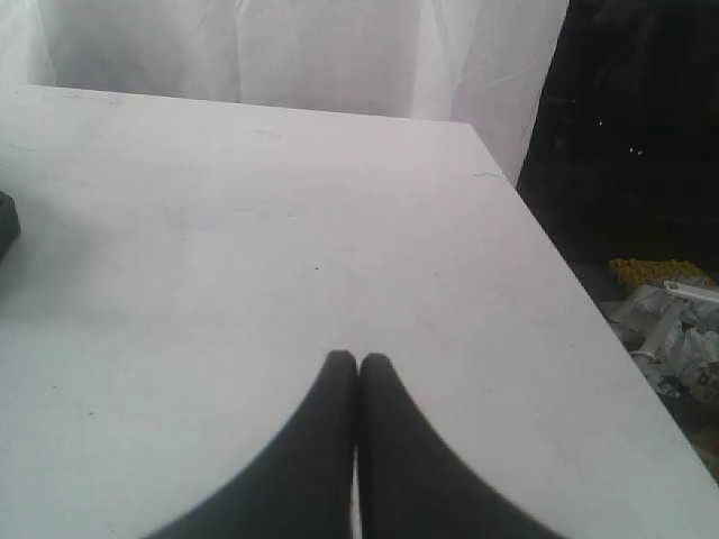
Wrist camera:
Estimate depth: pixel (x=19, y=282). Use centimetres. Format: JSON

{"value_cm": 37.7}

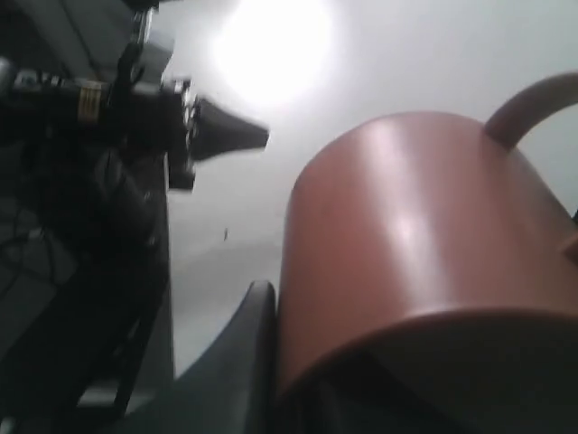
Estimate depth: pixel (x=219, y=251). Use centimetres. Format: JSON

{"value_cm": 49.3}

